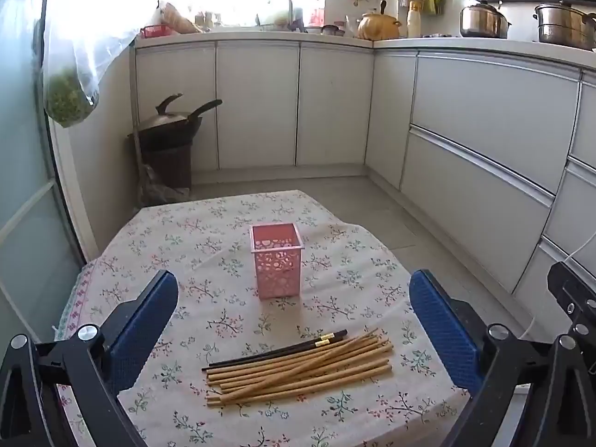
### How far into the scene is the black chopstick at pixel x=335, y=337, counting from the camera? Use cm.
36.7 cm

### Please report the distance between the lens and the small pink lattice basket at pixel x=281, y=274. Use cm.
42.3 cm

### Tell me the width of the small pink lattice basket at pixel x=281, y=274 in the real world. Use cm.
6.8 cm

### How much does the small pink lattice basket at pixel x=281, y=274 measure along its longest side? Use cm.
12.0 cm

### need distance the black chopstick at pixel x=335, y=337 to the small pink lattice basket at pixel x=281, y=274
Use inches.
4.9 in

